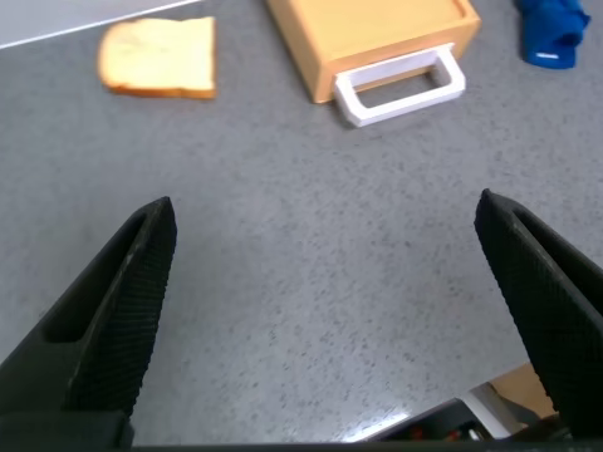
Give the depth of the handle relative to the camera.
approx. 0.473 metres
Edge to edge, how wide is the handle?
approx. 0.065 metres
